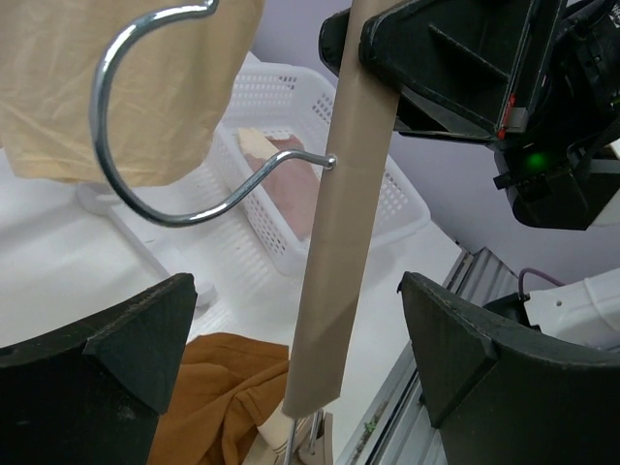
**Question:** Which is the far one, point (332, 362) or point (382, 374)?
[a] point (382, 374) [b] point (332, 362)
**Answer:** [a] point (382, 374)

**Question:** How far into the scene is point (68, 420), counting from the camera?
[a] 7 cm [b] 13 cm
**Answer:** [a] 7 cm

**Question:** Ranking point (434, 44) and point (356, 338) by distance from the camera, which comes out farther?
[a] point (356, 338) [b] point (434, 44)
**Answer:** [a] point (356, 338)

**Question:** please estimate depth for point (268, 214)
[a] 75 cm [b] 14 cm [c] 43 cm [d] 25 cm
**Answer:** [c] 43 cm

